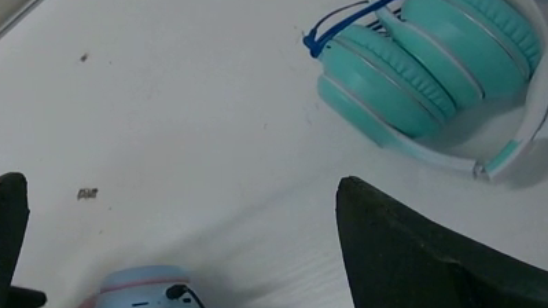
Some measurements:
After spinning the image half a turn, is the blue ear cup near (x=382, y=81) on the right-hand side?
no
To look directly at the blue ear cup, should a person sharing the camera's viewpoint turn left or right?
right
